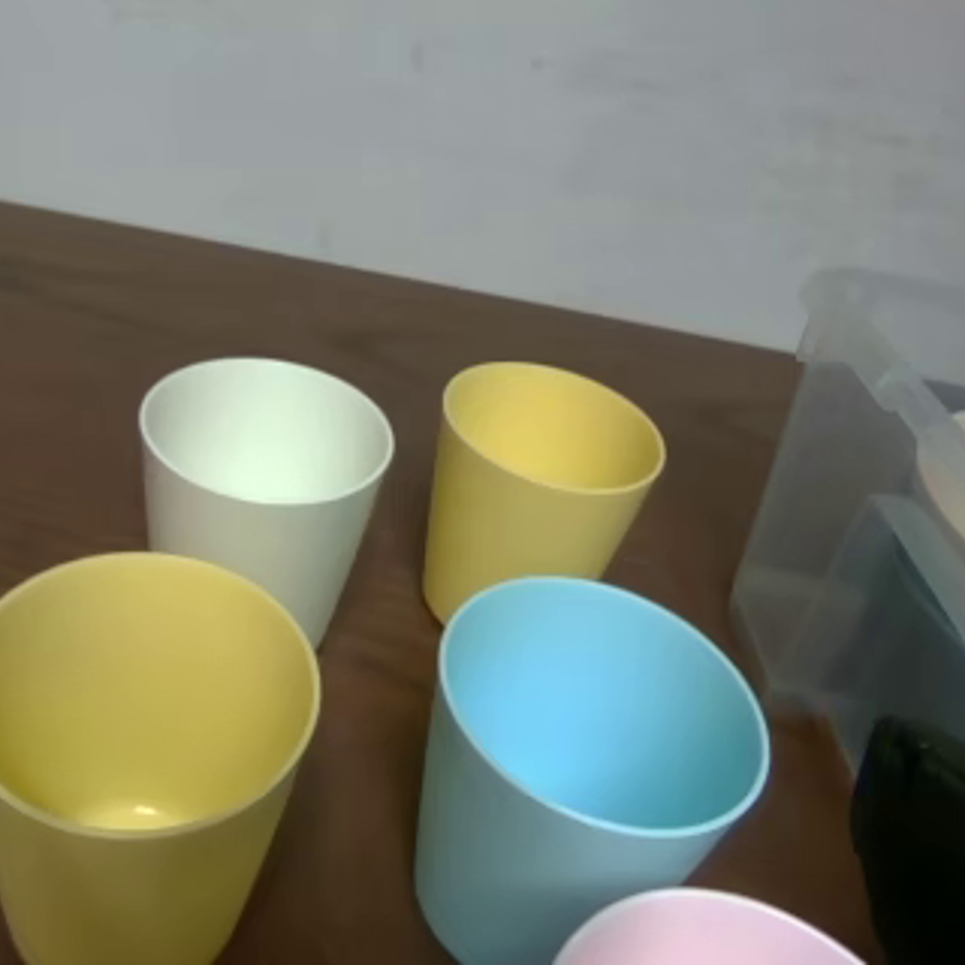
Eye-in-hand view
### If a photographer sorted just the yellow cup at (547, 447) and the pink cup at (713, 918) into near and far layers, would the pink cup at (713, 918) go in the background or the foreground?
the foreground

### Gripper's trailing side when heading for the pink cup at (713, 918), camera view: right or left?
left

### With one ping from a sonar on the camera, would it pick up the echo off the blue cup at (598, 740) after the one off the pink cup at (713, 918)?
yes

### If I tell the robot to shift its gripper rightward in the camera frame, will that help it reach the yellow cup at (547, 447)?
yes

